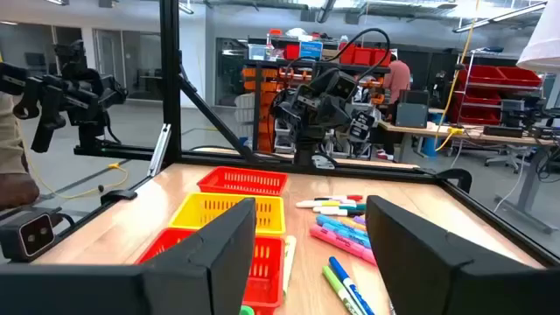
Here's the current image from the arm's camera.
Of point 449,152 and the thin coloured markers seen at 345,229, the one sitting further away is point 449,152.
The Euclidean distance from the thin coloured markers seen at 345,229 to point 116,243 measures 345 mm.
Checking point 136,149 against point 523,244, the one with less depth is point 523,244.
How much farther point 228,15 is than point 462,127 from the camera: 2607 mm.
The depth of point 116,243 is 407 mm.
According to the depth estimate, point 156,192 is 583 mm from the camera.
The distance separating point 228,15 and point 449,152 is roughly 4329 mm.
